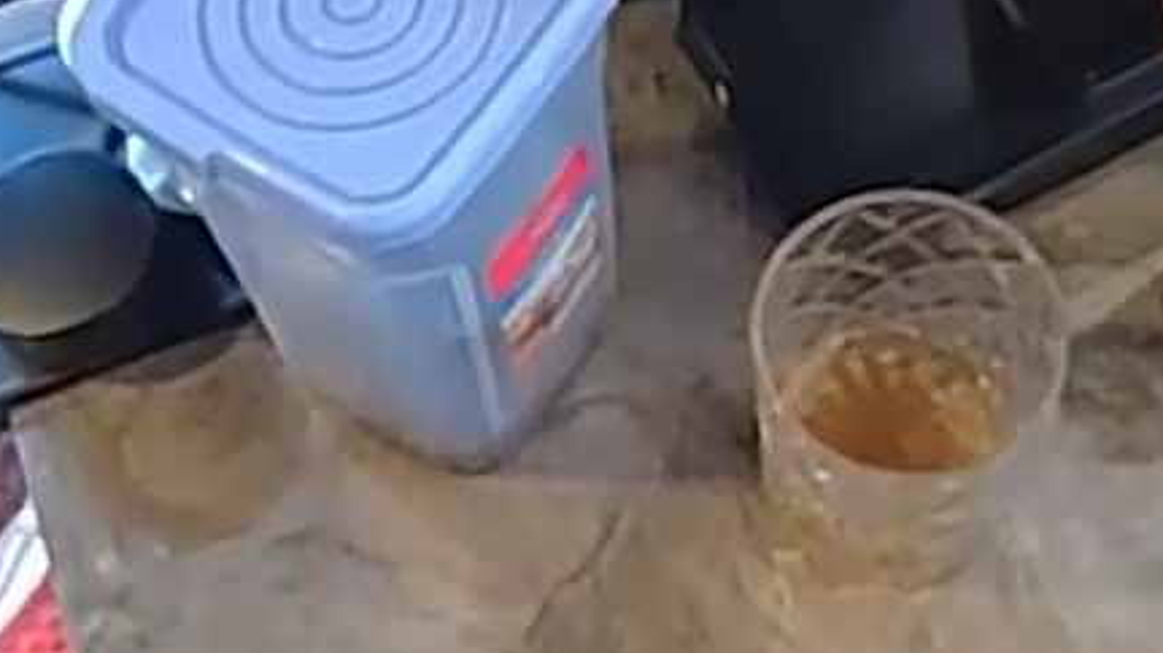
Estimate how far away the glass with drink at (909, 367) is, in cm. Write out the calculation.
Edges: (902, 190), (905, 592)
True size ≈ 11.5 cm
Apparent size = √((905 - 902)² + (592 - 190)²) = 402 px
Focal length ≈ 1980 px
Distance from the camera = focal length · true size / apparent size = 1980 · 11.5 / 402 = 56.6 cm
